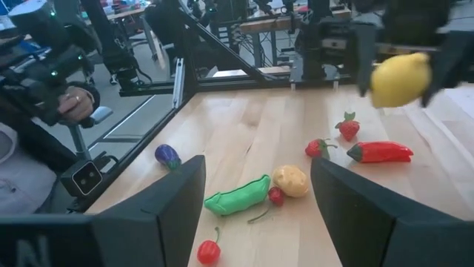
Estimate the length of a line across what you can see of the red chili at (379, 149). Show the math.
Physical size ≈ 3.0 cm
Endpoints: (379, 142), (379, 162)
Apparent size = 162 − 142 = 20 px
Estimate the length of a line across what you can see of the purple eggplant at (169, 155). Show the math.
Physical size ≈ 3.4 cm
Endpoints: (161, 163), (175, 150)
Apparent size = √((175 − 161)² + (163 − 150)²) = 19 px
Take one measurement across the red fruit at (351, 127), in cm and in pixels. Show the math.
Physical size ≈ 3.0 cm
Endpoints: (343, 121), (357, 131)
Apparent size = √((357 − 343)² + (131 − 121)²) = 17 px
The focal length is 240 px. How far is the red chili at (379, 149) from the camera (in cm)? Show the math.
Distance from the camera = focal length × physical size / apparent size = 240 × 3.0 / 20 = 36.0 cm
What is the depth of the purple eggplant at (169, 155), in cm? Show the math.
Distance from the camera = focal length × physical size / apparent size = 240 × 3.4 / 19 = 42.9 cm
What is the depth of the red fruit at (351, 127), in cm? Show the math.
Distance from the camera = focal length × physical size / apparent size = 240 × 3.0 / 17 = 42.4 cm
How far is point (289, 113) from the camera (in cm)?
54.3
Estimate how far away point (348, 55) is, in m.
0.273
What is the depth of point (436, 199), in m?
0.292
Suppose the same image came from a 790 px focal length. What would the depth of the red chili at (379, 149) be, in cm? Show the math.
Distance from the camera = focal length × physical size / apparent size = 790 × 3.0 / 20 = 118.5 cm
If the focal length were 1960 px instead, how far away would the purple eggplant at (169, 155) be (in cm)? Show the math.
Distance from the camera = focal length × physical size / apparent size = 1960 × 3.4 / 19 = 350.7 cm
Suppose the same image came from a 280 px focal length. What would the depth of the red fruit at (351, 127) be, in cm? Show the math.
Distance from the camera = focal length × physical size / apparent size = 280 × 3.0 / 17 = 49.4 cm
